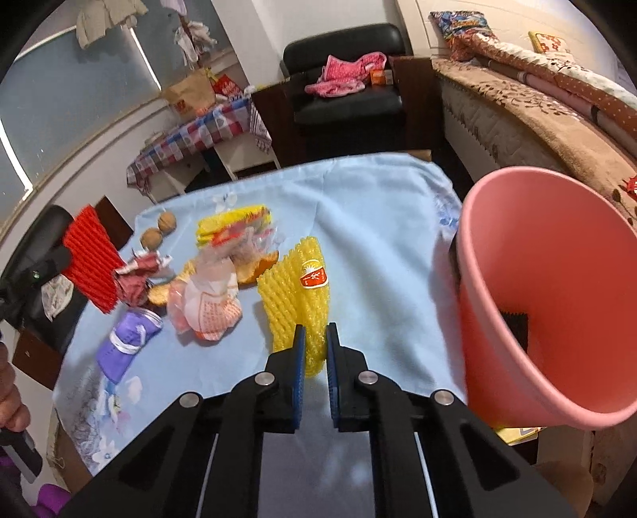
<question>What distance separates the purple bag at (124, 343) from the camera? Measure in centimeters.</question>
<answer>18.0 centimeters</answer>
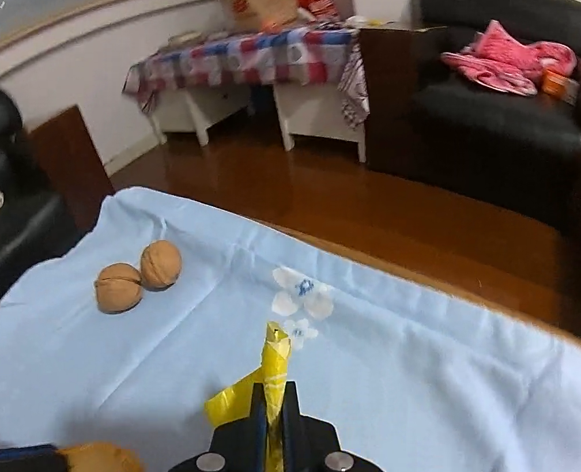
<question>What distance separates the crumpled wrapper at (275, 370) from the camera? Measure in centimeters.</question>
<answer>10.3 centimeters</answer>
